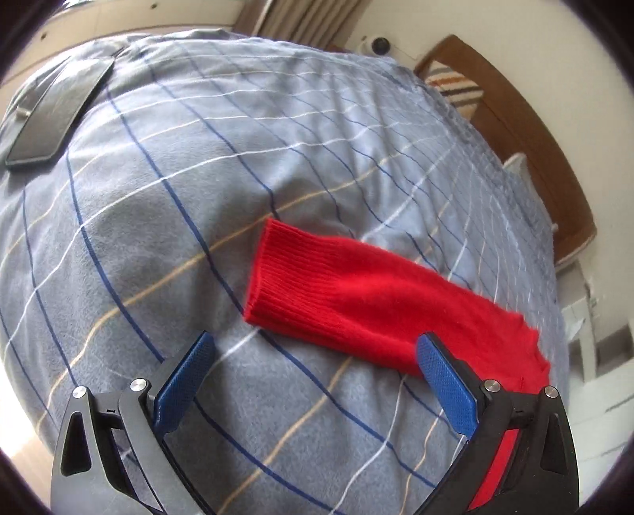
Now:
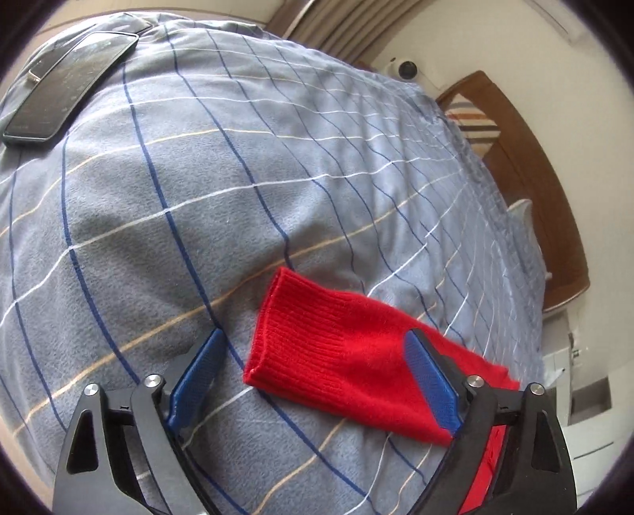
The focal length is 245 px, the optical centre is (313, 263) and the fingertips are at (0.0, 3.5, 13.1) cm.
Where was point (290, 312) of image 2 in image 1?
[281, 257]
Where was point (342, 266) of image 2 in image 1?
[327, 216]
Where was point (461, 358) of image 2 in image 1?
[468, 300]
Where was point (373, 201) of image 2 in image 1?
[354, 162]
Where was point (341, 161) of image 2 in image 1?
[317, 131]
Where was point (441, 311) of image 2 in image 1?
[440, 258]
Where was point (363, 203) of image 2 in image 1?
[343, 164]
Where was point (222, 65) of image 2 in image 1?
[195, 69]
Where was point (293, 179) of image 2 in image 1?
[271, 148]
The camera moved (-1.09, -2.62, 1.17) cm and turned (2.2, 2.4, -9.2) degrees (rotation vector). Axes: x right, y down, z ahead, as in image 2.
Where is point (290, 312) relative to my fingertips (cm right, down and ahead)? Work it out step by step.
In image 1: (281, 257)
Lens distortion: small
Without the rotation = (281, 257) rotated by (-2.2, -2.4, 9.2) degrees = (271, 260)
Disparity in y = 260 - 312 = -52 px
Pixels from centre = 260 - 263 = -3 px
Depth = (focal length * move down - pixels from centre * move ahead) / disparity = (245 * (-2.62) - (-3) * 1.17) / (-52) = (-641.9 - (-3.51)) / (-52) = -638.39 / (-52) = 12.3 cm
Right of the camera = (x - centre x) * depth / focal length = (290 - 313) * 12.3 / 245 = -1.2 cm
Down from the camera = (y - centre y) * depth / focal length = (312 - 263) * 12.3 / 245 = 2.5 cm
From the fingertips = (right, down, depth) - fingertips = (-1.2, 2.5, 12.3) - (0.0, 3.5, 13.1) = (-1.2, -1.0, -0.8) cm
Would closing now pinch that exact spot? maybe
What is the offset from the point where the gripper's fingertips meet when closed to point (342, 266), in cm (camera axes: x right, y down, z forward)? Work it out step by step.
In image 1: (327, 216)
Lens distortion: small
Without the rotation = (327, 216) rotated by (-2.2, -2.4, 9.2) degrees = (323, 228)
Disparity in y = 228 - 266 = -38 px
Pixels from centre = 228 - 263 = -35 px
Depth = (focal length * move down - pixels from centre * move ahead) / disparity = (245 * (-2.62) - (-35) * 1.17) / (-38) = (-641.9 - (-40.95)) / (-38) = -600.95 / (-38) = 15.8 cm
Right of the camera = (x - centre x) * depth / focal length = (342 - 313) * 15.8 / 245 = 1.9 cm
Down from the camera = (y - centre y) * depth / focal length = (266 - 263) * 15.8 / 245 = 0.2 cm
From the fingertips = (right, down, depth) - fingertips = (1.9, 0.2, 15.8) - (0.0, 3.5, 13.1) = (1.9, -3.3, 2.7) cm
Would closing now pinch that exact spot? no
